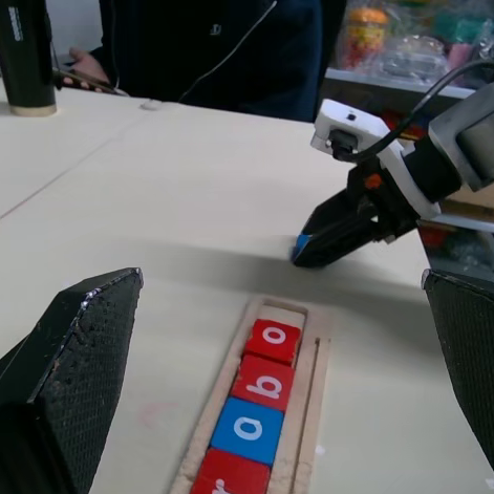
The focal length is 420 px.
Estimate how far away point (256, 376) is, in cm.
24.2
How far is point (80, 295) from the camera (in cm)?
7.5
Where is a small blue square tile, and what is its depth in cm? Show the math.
Pixel: (249, 427)
Opposite edges: (218, 420), (278, 439)
Apparent span = sqrt((278 - 218)^2 + (439 - 420)^2) = 63 px
Real span ≈ 3.2 cm
Distance = focal length * real span / apparent span = 420 * 3.2 / 63 = 21.3 cm
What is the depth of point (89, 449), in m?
0.071
